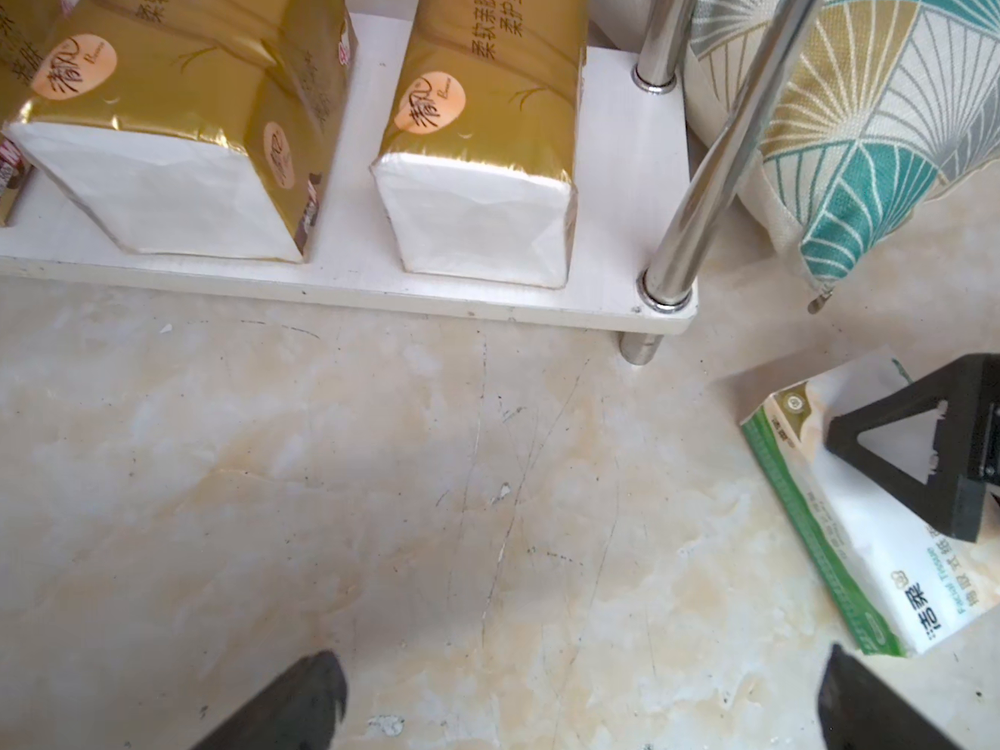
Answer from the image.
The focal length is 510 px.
The teal-and-gold fan-patterned pillow at pixel (965, 45) remains still. In the picture, must the chrome leg at pixel (667, 281) travel down or up to get to it?
=> up
In this image, should the gripper shift left or right to narrow the gap between itself and the teal-and-gold fan-patterned pillow at pixel (965, 45)?
=> right
To end up at the teal-and-gold fan-patterned pillow at pixel (965, 45), should the chrome leg at pixel (667, 281) be nudged left or right?
=> right
